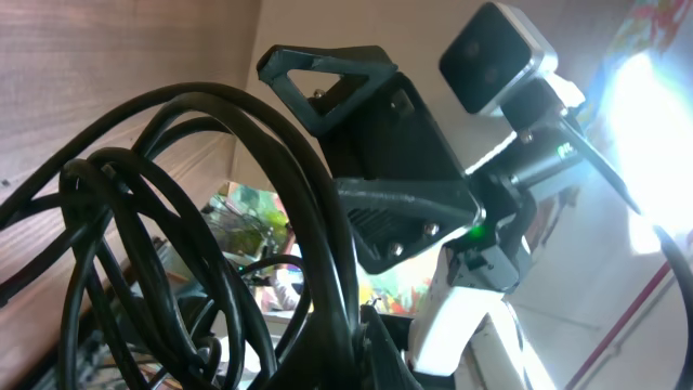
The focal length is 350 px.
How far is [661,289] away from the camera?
1.982 m

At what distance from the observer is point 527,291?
2.883 meters

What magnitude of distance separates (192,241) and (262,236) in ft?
8.075

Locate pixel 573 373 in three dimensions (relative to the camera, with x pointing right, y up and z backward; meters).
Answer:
(1.558, -1.221, -2.392)

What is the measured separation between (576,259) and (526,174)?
278.5 centimetres

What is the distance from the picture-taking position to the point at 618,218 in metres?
2.257

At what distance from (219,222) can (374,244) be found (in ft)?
8.168

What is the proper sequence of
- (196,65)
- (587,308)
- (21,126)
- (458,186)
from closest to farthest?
(458,186) → (21,126) → (196,65) → (587,308)

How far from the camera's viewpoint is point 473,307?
0.347 m

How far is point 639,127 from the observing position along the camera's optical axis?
200.3 cm

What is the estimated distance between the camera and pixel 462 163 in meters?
0.196

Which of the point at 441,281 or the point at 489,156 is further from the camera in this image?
the point at 441,281

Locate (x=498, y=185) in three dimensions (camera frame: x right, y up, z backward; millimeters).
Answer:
(115, 8, -267)

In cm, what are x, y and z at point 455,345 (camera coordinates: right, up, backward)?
(12.2, -16.8, -39.4)

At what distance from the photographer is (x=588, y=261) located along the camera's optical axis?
2.433 meters

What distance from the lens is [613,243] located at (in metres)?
2.280

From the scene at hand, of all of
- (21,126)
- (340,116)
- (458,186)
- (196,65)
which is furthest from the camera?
(196,65)

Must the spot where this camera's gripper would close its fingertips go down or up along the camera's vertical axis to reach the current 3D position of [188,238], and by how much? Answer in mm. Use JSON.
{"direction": "up", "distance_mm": 20}

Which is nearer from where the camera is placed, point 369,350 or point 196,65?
point 369,350

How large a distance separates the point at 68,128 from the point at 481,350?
10.851 feet

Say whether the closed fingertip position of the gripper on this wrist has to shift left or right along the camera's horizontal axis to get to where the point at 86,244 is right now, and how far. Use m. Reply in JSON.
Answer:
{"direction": "left", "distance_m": 0.089}

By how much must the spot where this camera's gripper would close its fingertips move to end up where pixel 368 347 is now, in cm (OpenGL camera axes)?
(0.5, 0.4, 2.7)

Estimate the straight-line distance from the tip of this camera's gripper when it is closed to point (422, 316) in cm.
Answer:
34.4

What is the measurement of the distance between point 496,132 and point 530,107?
2.0 centimetres

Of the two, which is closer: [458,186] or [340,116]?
[458,186]

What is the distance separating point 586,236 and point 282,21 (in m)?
2.582

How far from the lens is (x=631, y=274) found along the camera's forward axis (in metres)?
2.148
